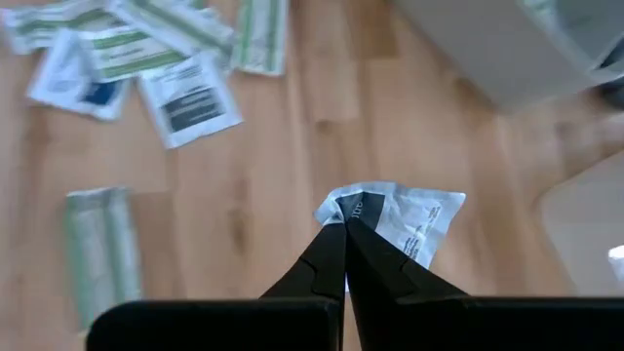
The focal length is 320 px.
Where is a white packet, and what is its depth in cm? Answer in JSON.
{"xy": [187, 97], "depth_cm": 21.7}
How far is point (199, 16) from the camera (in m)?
0.23
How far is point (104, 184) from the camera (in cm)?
19.9
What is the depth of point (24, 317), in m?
0.18
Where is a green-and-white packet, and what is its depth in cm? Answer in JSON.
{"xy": [263, 14], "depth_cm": 23.9}
